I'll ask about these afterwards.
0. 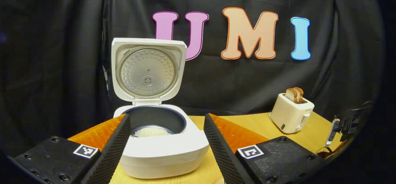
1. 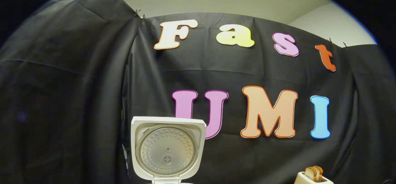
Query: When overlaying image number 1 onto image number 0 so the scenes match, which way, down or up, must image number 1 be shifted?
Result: Up
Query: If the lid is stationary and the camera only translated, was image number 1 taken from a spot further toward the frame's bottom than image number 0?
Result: No
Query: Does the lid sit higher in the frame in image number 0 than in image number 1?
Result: Yes
